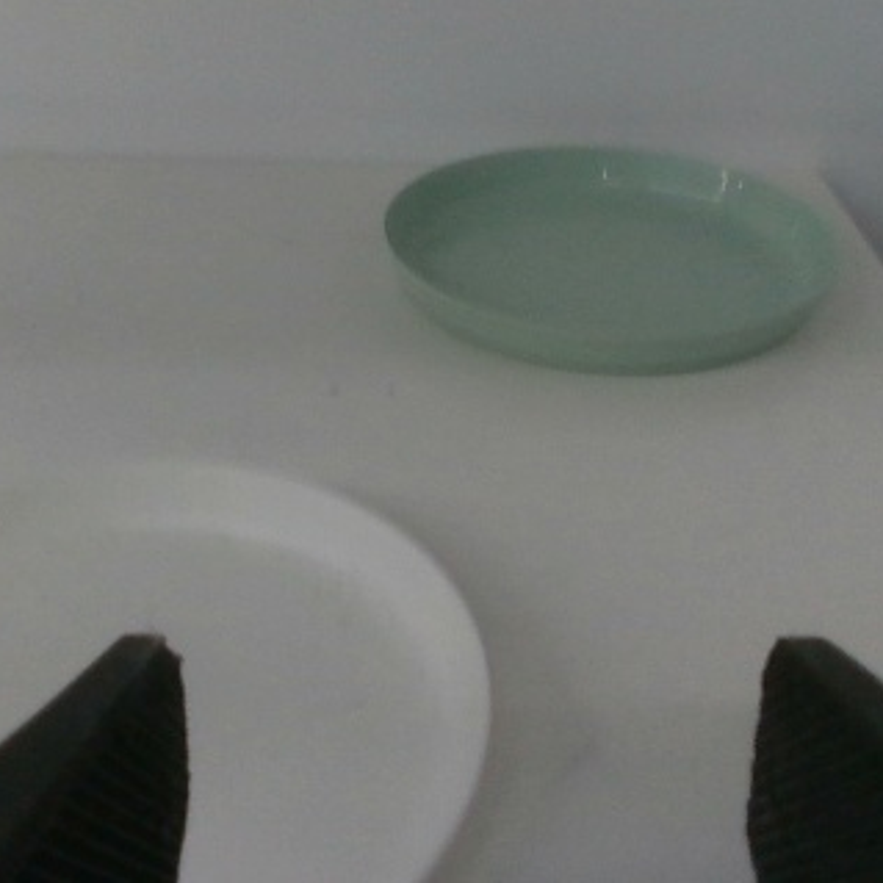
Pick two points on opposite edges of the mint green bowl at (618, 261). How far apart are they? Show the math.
Real size ≈ 17.6 cm
Opposite edges: (397, 260), (834, 260)
Apparent size = 834 − 397 = 437 px
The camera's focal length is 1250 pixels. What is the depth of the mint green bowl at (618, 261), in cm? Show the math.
Distance = focal length × real size / apparent size = 1250 × 17.6 / 437 = 50.3 cm
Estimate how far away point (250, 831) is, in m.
0.28
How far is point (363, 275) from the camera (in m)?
0.53
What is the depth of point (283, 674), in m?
0.32
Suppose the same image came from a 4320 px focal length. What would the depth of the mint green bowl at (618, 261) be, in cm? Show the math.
Distance = focal length × real size / apparent size = 4320 × 17.6 / 437 = 174.0 cm
